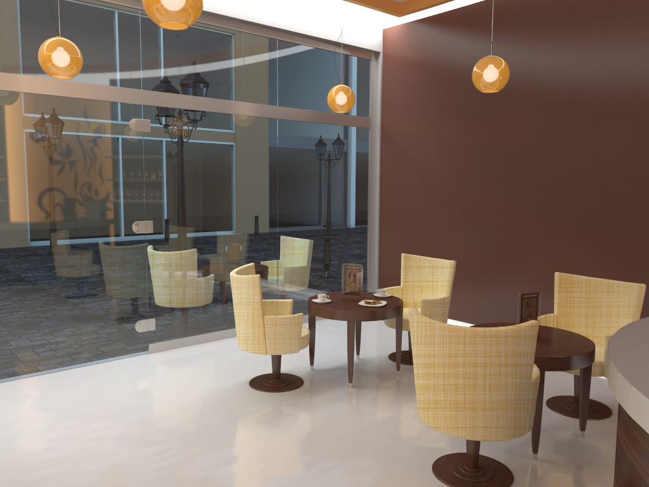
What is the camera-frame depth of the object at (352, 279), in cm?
518.0
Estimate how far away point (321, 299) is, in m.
5.03
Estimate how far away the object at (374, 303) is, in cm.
496.5
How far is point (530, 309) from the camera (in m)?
3.86
